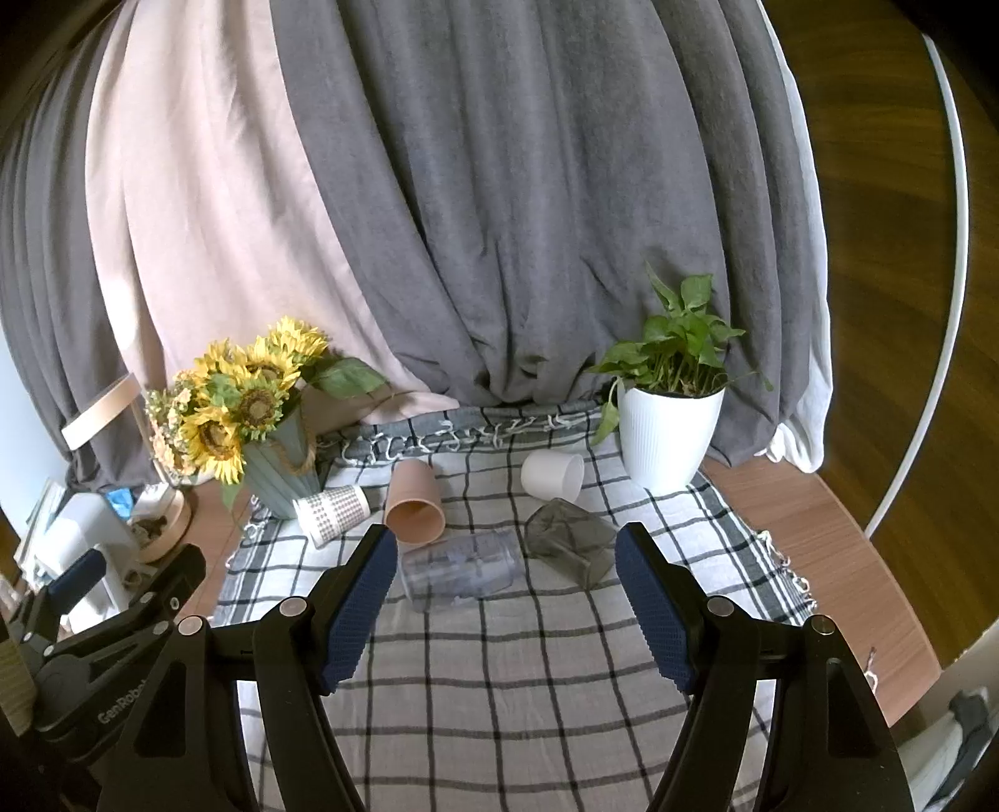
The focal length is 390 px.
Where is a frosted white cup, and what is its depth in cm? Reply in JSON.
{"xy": [549, 475], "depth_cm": 46.7}
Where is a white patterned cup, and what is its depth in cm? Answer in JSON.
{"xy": [334, 511], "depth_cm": 45.7}
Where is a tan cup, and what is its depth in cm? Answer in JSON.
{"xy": [414, 514], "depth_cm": 47.9}
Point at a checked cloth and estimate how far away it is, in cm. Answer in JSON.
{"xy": [529, 698], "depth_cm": 28.9}
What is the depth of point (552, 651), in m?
0.328
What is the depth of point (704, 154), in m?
0.329
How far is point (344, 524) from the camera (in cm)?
47.0
